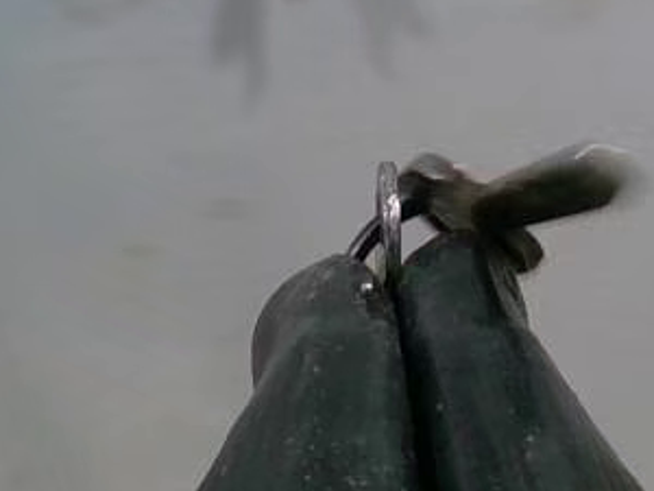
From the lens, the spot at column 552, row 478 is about 61 mm away.
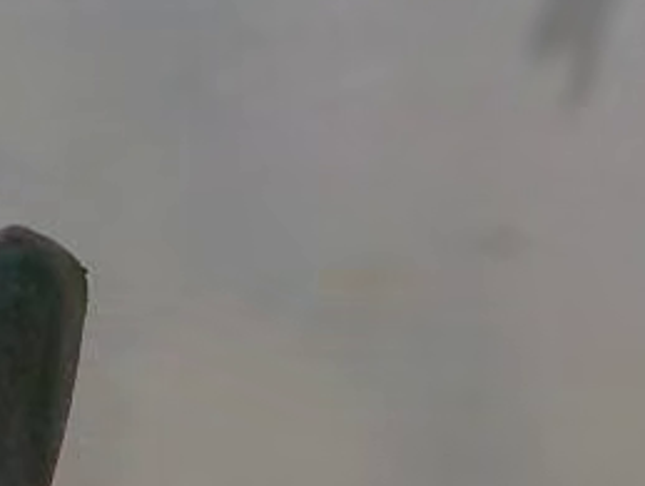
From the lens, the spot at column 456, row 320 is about 561 mm away.
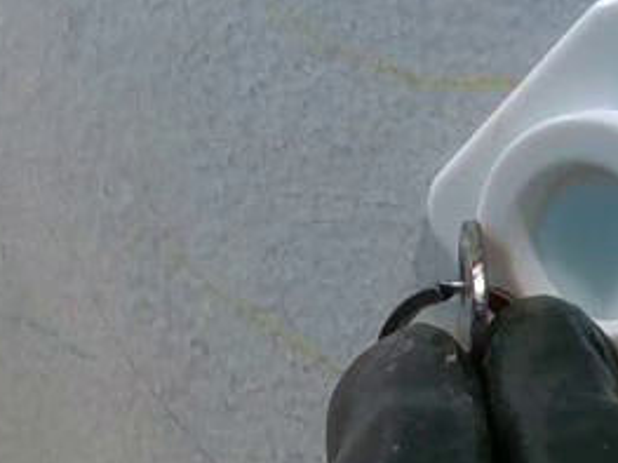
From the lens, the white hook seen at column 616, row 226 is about 98 mm away.
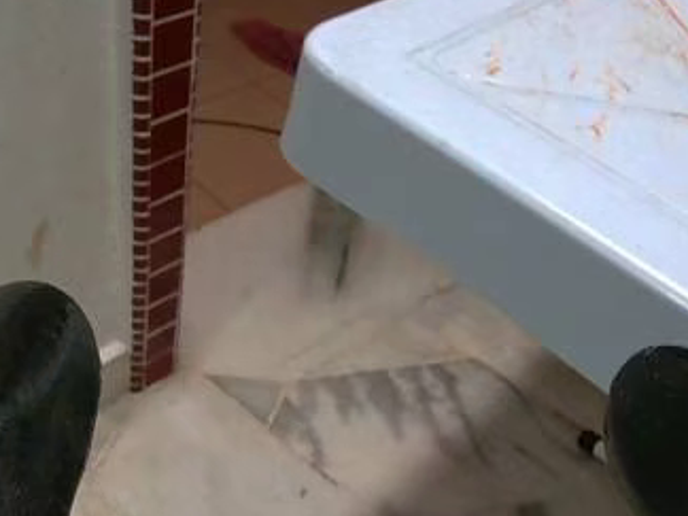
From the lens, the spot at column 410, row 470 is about 1029 mm away.
